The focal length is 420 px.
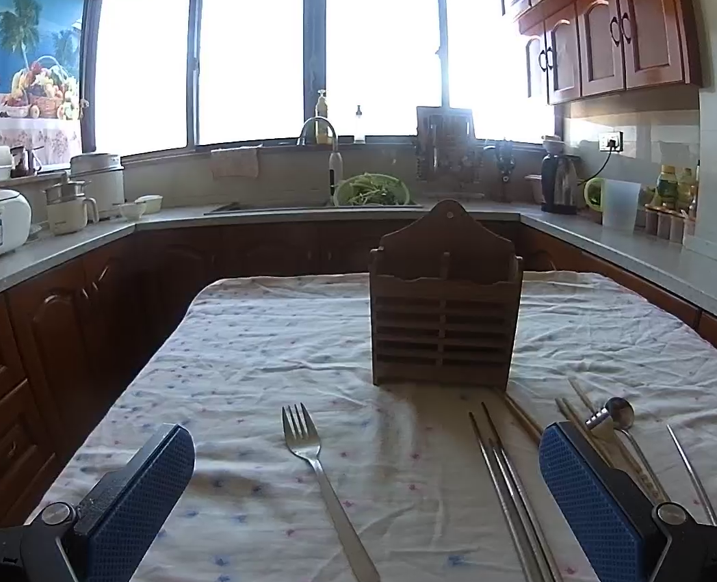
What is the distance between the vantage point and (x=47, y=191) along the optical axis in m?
1.232

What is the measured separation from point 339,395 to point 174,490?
0.329 meters

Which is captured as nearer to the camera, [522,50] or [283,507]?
[283,507]

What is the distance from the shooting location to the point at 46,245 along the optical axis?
1080 millimetres

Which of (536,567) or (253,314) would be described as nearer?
(536,567)

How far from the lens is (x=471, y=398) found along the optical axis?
0.403 metres

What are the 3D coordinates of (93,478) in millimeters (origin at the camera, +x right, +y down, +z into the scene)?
(-218, 151, 271)

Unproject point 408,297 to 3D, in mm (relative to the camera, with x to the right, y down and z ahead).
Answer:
(48, 6, 404)

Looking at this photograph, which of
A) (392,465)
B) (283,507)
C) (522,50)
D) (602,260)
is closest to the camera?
(283,507)

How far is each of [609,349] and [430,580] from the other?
16.28 inches

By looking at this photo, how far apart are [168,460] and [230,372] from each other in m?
0.385

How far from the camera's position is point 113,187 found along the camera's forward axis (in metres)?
1.609

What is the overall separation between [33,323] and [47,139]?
132.5 cm

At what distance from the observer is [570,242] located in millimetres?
1064

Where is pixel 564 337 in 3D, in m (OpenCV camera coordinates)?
(0.283, 0.062, 0.530)

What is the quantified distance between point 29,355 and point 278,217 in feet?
3.008

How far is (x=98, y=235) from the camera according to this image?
1210 mm

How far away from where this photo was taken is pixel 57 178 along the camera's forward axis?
1.490m

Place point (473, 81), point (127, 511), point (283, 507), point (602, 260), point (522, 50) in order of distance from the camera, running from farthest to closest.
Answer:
1. point (473, 81)
2. point (522, 50)
3. point (602, 260)
4. point (283, 507)
5. point (127, 511)

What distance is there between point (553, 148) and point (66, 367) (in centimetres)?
229.0

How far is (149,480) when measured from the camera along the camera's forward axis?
8.0 centimetres

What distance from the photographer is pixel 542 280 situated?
2.430 feet

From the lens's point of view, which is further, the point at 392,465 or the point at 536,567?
the point at 392,465
